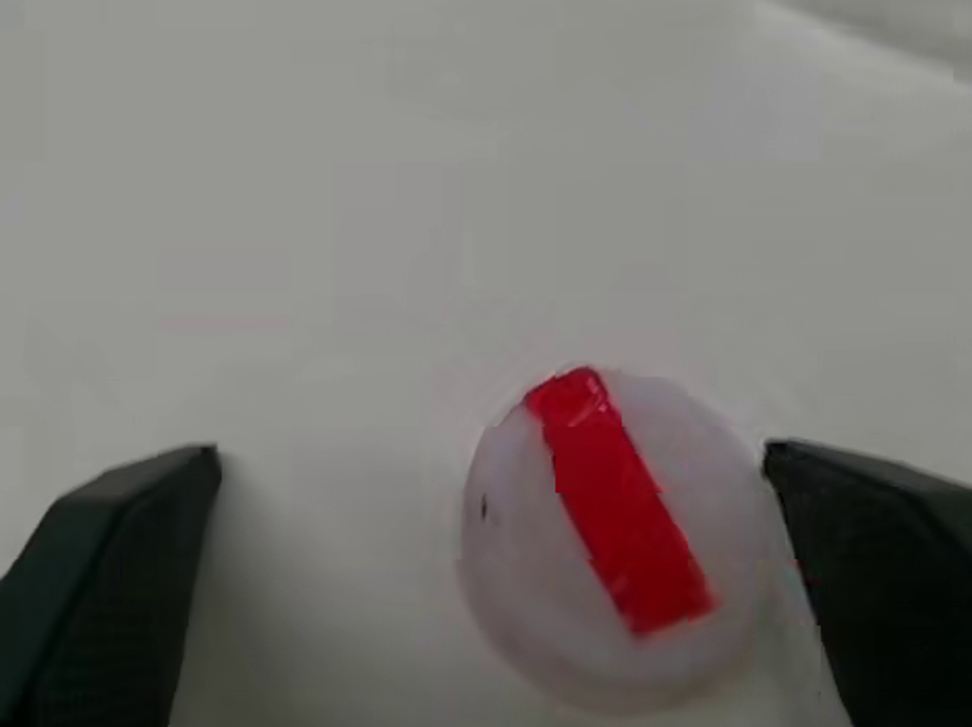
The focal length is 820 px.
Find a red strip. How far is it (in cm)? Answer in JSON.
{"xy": [641, 558], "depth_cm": 8.5}
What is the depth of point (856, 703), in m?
0.079
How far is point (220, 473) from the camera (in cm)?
10.2
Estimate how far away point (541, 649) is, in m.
0.091
